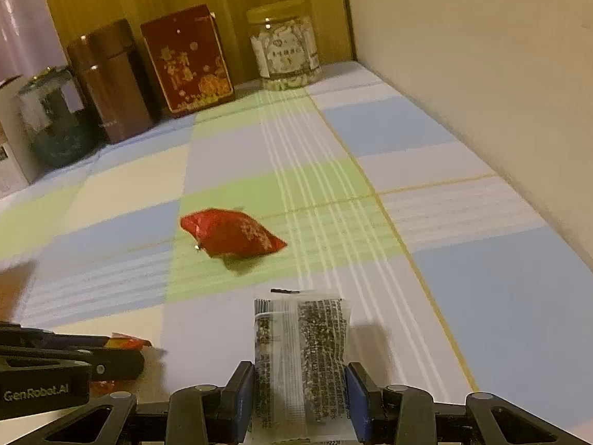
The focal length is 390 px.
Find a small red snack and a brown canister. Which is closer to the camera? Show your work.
Small red snack: pixel (222, 232), depth ≈ 25.9 cm
Brown canister: pixel (104, 57), depth ≈ 46.2 cm
Comparison: 25.9 < 46.2
Closer to the camera: small red snack
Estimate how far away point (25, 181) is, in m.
0.527
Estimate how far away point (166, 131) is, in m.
0.532
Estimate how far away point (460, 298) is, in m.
0.223
